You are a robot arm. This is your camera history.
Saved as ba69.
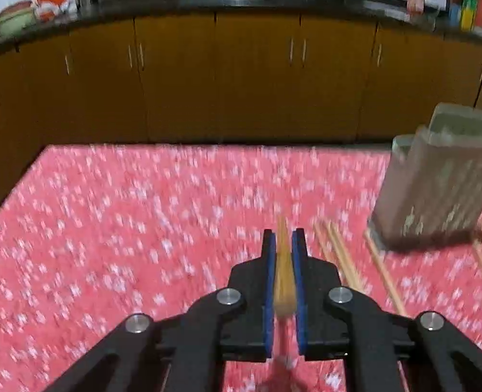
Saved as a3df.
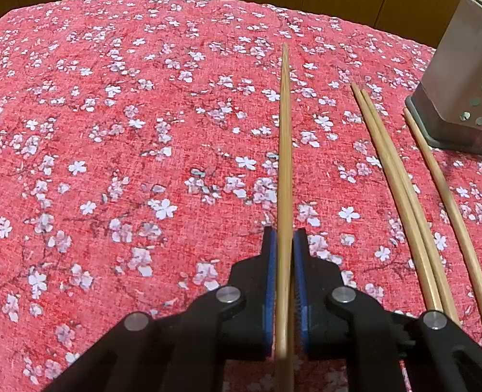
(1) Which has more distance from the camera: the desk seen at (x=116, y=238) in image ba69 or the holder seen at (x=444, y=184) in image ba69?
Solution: desk
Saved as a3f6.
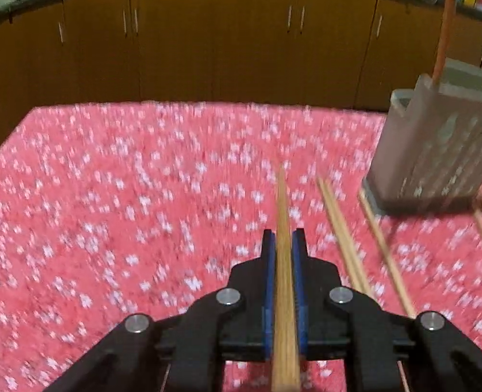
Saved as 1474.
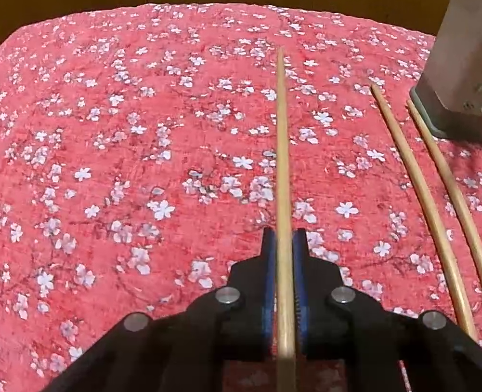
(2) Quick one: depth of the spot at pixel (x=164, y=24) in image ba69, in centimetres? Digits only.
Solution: 112.0
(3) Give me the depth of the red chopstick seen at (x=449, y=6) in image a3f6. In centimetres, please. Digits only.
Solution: 10.7
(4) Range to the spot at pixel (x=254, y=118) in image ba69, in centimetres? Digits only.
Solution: 143.6
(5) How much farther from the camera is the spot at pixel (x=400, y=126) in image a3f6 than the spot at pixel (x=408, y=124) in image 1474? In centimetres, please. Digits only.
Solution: 3.5
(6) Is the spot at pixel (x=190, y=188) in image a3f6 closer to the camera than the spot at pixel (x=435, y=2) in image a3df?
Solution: yes
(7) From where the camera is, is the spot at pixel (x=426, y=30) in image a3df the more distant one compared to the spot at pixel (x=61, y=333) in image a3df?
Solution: yes
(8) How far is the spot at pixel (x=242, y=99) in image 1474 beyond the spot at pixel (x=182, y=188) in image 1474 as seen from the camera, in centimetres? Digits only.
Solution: 3.8
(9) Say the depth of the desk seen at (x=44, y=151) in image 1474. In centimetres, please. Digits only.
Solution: 16.2
